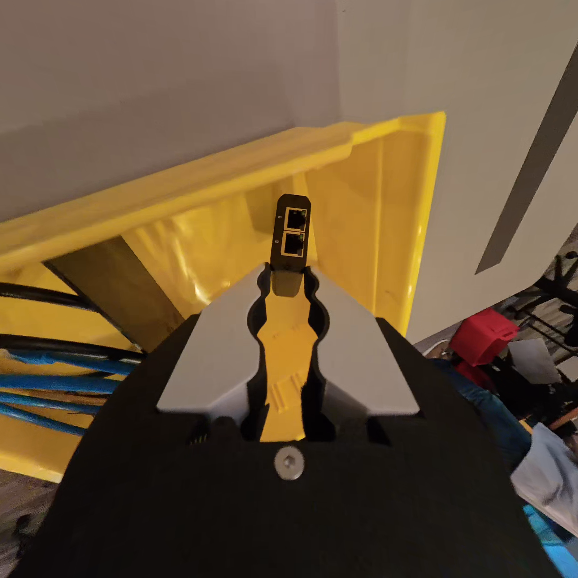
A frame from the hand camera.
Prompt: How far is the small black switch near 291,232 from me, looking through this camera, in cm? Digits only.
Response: 12.8

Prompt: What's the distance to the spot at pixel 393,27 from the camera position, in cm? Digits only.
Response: 15.1

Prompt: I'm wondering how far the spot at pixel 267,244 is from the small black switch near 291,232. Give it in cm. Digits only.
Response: 7.8

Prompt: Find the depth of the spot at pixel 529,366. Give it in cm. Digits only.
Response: 254.4

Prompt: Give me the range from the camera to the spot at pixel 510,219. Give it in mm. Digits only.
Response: 316

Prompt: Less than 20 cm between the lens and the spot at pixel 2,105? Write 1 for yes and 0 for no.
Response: 1

